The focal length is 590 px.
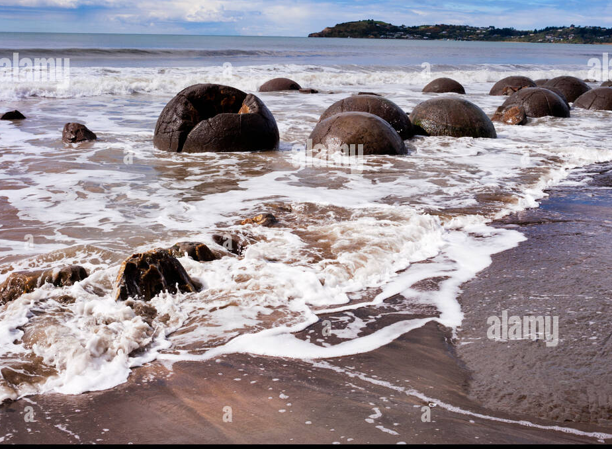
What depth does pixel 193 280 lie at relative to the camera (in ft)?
13.4

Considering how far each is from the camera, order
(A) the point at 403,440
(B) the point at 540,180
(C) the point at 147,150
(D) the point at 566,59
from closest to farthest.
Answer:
(A) the point at 403,440, (B) the point at 540,180, (C) the point at 147,150, (D) the point at 566,59

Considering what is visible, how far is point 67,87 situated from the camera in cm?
1843

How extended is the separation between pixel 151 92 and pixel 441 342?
17944 mm

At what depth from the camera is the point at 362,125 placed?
8690mm

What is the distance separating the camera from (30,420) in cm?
262

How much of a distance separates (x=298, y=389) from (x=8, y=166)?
650 centimetres

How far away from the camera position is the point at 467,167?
819 centimetres

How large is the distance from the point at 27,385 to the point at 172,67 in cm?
2935

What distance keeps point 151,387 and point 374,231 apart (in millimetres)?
2759

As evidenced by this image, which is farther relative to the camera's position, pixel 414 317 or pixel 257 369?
pixel 414 317

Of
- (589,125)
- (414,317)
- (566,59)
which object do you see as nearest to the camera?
(414,317)

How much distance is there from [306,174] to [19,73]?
20.1 meters

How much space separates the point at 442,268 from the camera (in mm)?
4498

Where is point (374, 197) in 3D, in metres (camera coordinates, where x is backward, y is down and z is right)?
(-6.47, -0.30, 0.75)

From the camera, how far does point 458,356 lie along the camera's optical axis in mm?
3188

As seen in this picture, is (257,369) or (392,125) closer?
(257,369)

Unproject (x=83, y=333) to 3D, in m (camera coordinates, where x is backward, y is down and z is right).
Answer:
(-3.36, 0.60, -1.22)

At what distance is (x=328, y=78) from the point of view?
81.7 ft

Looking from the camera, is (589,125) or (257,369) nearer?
(257,369)

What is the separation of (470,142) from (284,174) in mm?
4096

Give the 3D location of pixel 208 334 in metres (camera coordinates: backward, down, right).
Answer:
(-3.42, 0.62, -0.55)

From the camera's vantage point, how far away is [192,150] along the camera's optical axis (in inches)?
352
